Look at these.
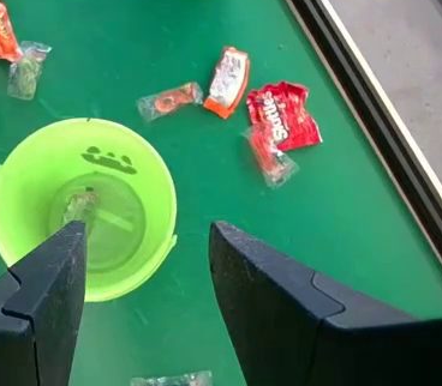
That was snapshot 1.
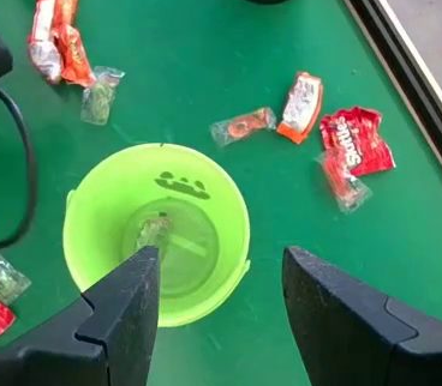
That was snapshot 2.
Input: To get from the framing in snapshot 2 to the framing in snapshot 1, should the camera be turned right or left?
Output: Right.
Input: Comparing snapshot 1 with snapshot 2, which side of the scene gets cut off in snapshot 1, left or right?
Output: Left.
